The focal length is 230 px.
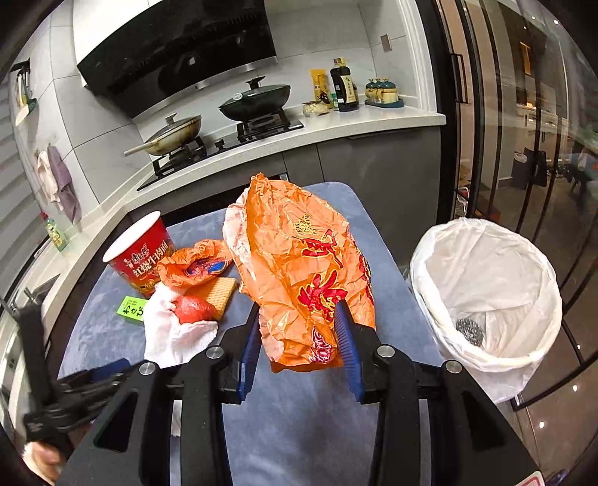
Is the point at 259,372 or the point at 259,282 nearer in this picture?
the point at 259,282

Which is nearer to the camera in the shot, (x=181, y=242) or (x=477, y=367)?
(x=477, y=367)

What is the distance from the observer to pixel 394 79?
84.2 cm

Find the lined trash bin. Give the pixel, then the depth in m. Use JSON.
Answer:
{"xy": [486, 283], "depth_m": 0.341}

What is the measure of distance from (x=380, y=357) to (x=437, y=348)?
0.590 ft

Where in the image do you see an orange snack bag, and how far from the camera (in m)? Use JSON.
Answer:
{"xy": [299, 268], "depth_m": 0.114}

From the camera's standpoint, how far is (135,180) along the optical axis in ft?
3.216

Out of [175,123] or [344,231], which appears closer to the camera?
[344,231]

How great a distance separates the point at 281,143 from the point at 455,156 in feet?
2.395

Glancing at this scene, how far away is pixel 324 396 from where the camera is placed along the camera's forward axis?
0.188m

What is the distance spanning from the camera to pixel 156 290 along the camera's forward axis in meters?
0.294

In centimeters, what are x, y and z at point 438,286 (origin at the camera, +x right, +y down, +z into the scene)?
(25.9, 6.5, 37.8)

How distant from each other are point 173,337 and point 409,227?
3.375 ft

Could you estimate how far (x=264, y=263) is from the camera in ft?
0.369

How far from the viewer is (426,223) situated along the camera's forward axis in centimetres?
99.0

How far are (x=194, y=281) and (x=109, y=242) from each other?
0.667m

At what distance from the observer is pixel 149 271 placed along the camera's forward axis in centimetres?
30.9

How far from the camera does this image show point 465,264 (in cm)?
34.7

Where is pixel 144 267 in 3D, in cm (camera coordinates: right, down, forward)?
(-24.2, 2.5, 30.0)
